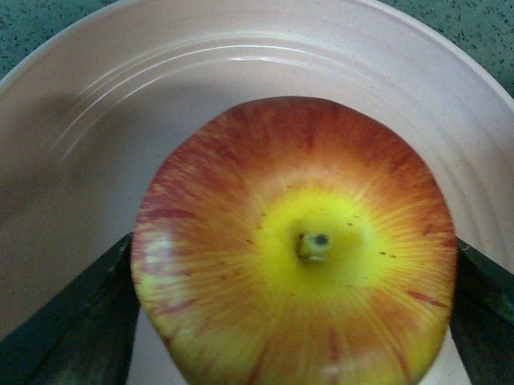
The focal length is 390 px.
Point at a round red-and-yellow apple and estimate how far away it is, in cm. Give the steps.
Location: (293, 242)
Edges: (133, 240), (455, 240)
Apparent size = 455 - 133 = 322 px
True size ≈ 6.4 cm
Depth = focal length * true size / apparent size = 390 * 6.4 / 322 = 7.8 cm
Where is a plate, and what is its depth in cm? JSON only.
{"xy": [44, 175], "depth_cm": 12.9}
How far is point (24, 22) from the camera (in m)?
0.16
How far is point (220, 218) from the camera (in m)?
0.07
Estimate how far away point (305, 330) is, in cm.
6.6
